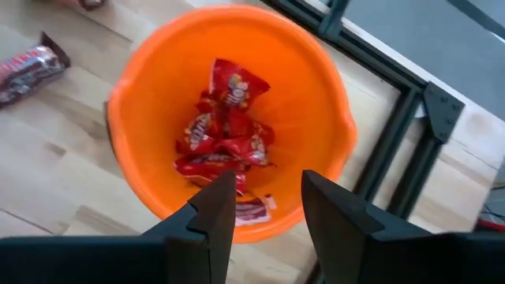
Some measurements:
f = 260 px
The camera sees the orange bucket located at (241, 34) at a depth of 7.9 inches.
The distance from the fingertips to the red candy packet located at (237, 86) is 6.5 inches.
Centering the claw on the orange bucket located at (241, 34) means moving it 0.7 inches left and 2.5 inches up.
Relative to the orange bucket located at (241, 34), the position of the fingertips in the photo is lower.
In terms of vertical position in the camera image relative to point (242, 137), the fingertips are further down.
